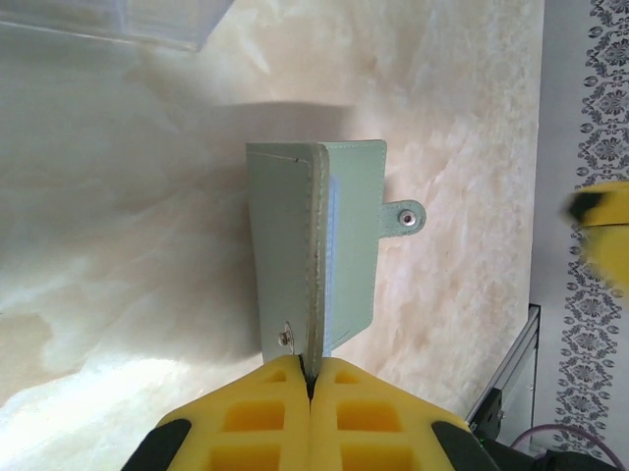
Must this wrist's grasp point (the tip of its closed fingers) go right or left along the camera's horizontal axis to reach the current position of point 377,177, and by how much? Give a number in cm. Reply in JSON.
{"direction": "right", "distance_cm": 3.4}

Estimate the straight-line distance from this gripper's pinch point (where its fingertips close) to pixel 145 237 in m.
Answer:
0.08

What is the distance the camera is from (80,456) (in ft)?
0.42

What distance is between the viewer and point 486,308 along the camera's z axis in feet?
1.41

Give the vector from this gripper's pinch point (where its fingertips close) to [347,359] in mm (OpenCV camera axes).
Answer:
(23, 40, 144)

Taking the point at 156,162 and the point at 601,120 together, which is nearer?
the point at 156,162

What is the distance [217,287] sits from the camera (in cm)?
16.1

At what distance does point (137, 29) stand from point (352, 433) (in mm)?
134

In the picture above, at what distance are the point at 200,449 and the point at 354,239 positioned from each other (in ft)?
0.47

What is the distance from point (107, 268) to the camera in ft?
0.42

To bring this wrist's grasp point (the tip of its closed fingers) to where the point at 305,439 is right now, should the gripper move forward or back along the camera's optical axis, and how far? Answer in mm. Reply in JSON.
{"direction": "back", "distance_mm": 36}

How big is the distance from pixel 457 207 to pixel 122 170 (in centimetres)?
28.3

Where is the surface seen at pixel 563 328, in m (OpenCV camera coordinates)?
(0.408, 0.143, 0.611)

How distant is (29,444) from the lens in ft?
0.38

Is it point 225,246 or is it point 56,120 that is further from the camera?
point 225,246

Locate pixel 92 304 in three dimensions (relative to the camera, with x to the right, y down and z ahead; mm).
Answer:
(-70, 22, 125)

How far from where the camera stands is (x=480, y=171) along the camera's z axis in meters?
0.37

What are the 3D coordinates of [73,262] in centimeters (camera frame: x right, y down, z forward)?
(-7.3, 0.7, 12.0)

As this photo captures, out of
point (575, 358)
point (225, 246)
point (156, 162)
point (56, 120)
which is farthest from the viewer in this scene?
point (575, 358)

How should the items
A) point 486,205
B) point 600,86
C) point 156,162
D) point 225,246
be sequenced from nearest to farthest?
point 156,162
point 225,246
point 486,205
point 600,86

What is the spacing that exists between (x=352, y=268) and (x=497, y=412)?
0.41 metres

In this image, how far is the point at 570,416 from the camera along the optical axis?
0.65 m

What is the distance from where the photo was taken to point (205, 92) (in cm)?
14.7

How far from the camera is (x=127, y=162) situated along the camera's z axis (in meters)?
0.13

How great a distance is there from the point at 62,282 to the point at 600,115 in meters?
0.62

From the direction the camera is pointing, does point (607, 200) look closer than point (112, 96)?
No
